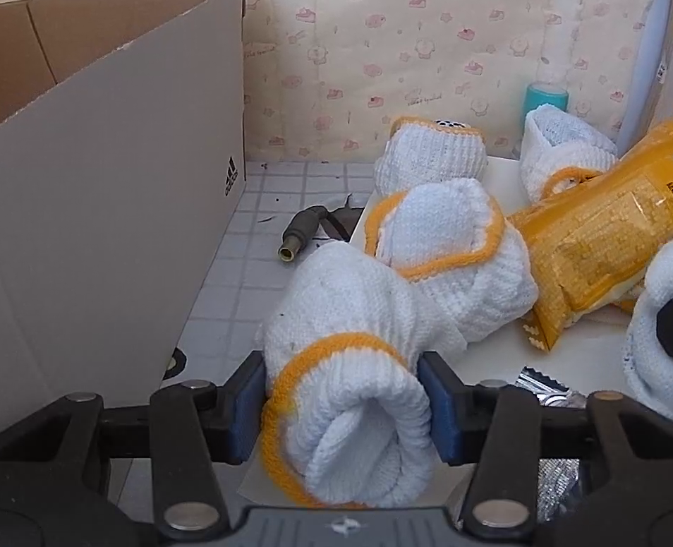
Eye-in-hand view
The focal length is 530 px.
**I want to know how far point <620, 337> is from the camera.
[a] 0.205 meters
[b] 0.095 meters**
a

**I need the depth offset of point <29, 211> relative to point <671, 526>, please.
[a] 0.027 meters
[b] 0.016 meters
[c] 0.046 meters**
c

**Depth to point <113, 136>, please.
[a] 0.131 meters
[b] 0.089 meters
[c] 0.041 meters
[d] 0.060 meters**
a

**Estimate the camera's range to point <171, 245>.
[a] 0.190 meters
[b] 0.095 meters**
a

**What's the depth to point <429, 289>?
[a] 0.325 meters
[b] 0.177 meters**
b

